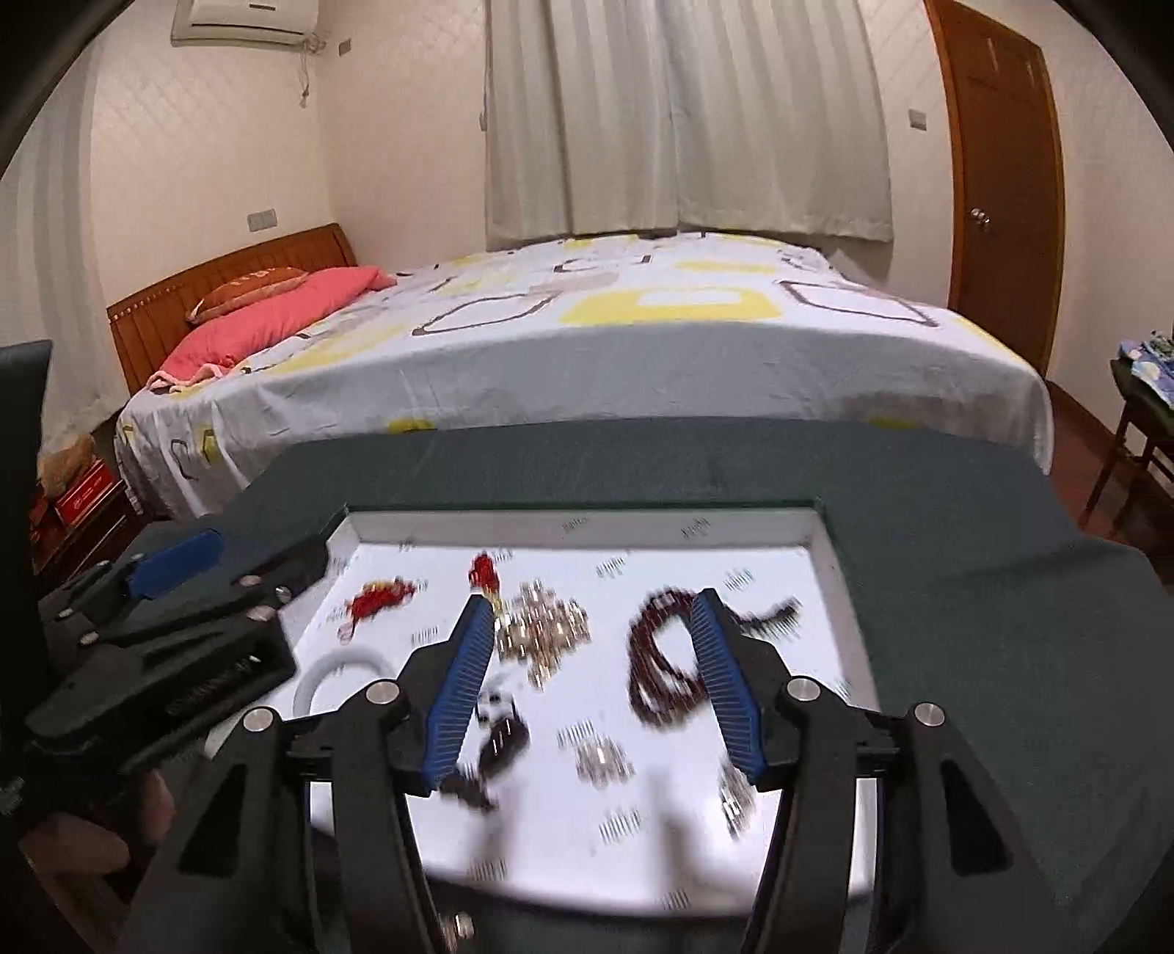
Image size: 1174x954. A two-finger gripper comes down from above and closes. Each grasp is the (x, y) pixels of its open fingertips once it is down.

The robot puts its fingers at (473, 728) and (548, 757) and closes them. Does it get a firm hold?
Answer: Yes

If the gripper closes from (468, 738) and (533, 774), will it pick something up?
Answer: Yes

